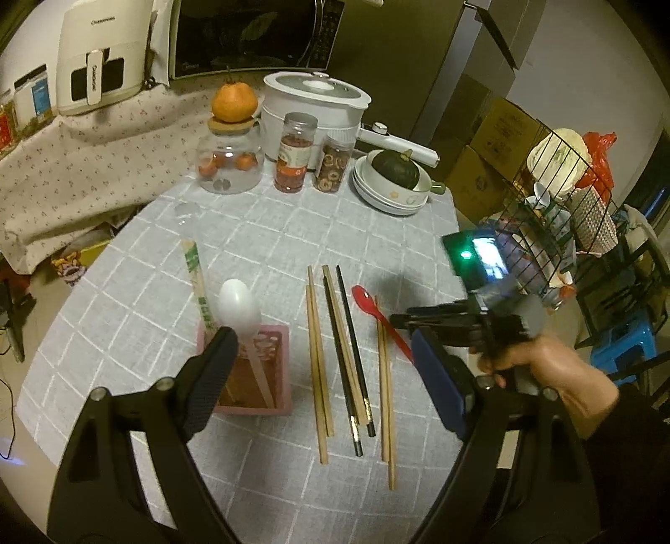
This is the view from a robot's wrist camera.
Input: Where in the image can you see the red spoon?
Output: [379, 317]
Input: Which is at a greater distance from the camera, the surface at [475, 191] or the surface at [277, 426]?
Output: the surface at [475, 191]
Input: the depth at the surface at [408, 363], in metres?
Output: 0.328 m
Input: Distance from camera: which is greater, the white pot or the surface at [320, 193]?
Output: the surface at [320, 193]
